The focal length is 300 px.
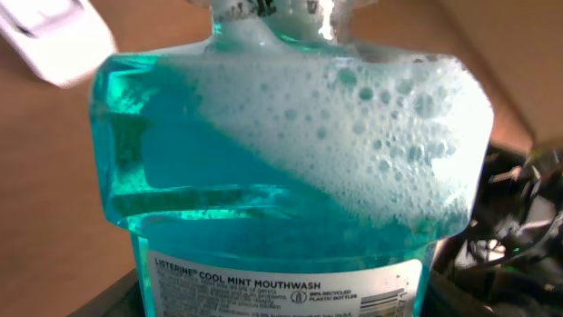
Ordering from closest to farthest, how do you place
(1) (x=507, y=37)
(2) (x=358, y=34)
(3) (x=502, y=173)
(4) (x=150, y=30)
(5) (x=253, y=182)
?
(5) (x=253, y=182) < (3) (x=502, y=173) < (4) (x=150, y=30) < (2) (x=358, y=34) < (1) (x=507, y=37)

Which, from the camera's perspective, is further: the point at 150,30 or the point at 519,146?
the point at 519,146

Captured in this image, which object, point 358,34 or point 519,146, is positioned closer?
point 358,34

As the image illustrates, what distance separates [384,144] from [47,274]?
0.41 metres

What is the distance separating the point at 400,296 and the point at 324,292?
0.75 inches

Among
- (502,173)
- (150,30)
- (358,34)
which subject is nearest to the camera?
(502,173)

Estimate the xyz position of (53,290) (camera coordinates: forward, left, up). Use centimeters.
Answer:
(32.5, 25.5, -14.7)

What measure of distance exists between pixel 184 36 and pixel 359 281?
19.21 inches

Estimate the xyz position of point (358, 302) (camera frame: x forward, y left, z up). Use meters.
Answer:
(0.063, -0.017, -0.031)

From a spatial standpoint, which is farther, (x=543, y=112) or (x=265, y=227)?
(x=543, y=112)

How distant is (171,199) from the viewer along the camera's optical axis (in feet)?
0.20

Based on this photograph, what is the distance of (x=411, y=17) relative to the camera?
2.349 feet

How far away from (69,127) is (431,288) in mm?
434

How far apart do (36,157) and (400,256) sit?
1.407ft

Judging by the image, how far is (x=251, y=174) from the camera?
5.8 cm

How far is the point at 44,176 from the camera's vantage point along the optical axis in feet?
1.14

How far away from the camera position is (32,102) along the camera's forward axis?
0.36 metres

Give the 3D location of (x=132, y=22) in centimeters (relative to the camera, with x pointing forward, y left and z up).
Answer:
(43.6, 22.3, 20.3)

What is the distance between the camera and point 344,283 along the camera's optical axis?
6.2 centimetres

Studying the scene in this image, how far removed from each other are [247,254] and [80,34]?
398mm

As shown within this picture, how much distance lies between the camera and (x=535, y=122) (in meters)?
0.76

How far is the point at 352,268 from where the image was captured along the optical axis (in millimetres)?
62

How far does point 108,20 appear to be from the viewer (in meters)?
0.42
